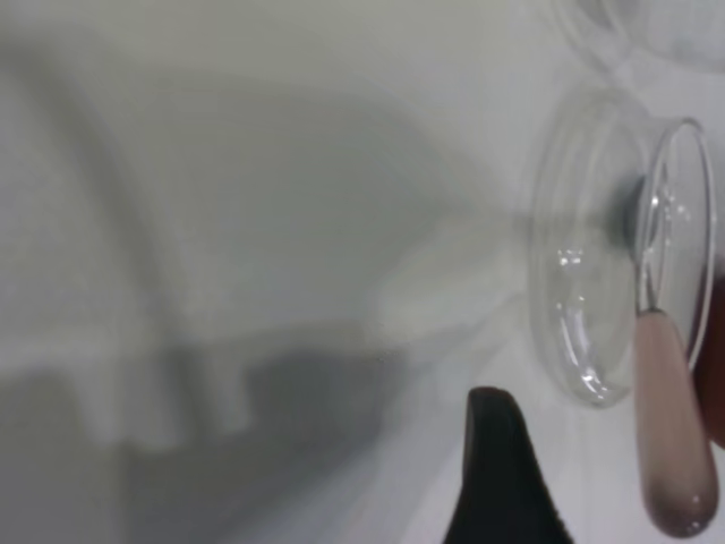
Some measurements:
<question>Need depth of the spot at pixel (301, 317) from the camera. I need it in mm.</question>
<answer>117</answer>
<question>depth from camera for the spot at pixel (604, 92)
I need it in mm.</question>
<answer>211</answer>
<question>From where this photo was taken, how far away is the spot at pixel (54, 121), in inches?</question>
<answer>3.2</answer>
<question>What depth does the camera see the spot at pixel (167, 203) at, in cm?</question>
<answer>9.5</answer>
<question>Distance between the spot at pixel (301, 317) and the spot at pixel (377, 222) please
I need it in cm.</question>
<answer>2.6</answer>
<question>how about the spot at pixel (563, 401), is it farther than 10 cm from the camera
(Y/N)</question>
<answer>Y.</answer>
